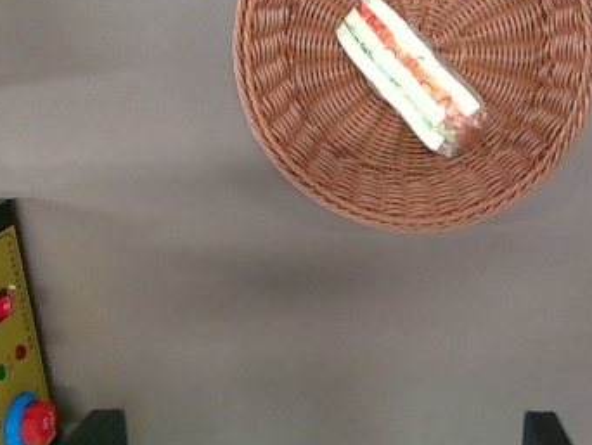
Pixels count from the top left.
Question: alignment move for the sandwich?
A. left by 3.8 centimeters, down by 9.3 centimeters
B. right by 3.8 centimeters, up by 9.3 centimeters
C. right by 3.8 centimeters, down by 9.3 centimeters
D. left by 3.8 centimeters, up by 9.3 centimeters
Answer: B. right by 3.8 centimeters, up by 9.3 centimeters

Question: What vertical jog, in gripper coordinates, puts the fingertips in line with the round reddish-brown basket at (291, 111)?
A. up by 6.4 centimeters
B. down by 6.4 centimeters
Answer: A. up by 6.4 centimeters

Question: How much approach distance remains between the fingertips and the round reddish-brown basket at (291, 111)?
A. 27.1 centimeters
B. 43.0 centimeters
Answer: B. 43.0 centimeters

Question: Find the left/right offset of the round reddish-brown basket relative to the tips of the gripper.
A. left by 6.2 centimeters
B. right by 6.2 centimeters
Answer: A. left by 6.2 centimeters

